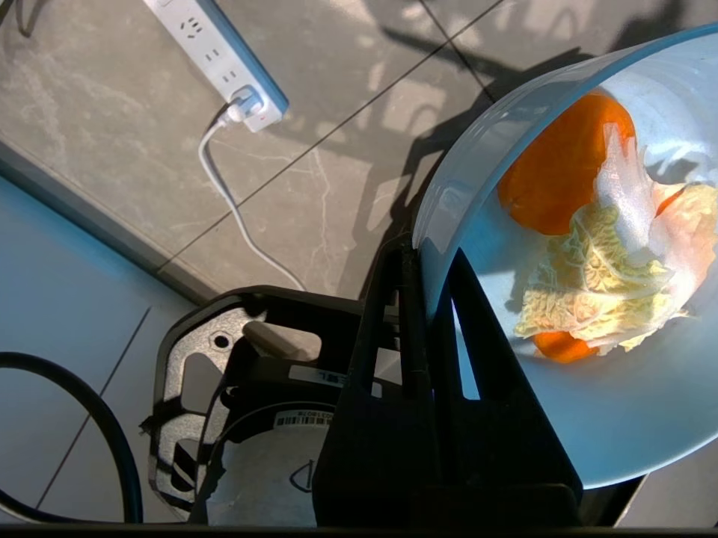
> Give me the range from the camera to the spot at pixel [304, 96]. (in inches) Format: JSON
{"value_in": 25.0}
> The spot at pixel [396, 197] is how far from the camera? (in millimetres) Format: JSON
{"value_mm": 724}
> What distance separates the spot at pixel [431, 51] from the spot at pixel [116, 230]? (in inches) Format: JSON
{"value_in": 23.8}
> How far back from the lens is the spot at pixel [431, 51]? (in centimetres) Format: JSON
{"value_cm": 57.5}
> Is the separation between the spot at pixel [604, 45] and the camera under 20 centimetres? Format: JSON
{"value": false}
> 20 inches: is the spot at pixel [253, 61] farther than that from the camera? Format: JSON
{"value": true}
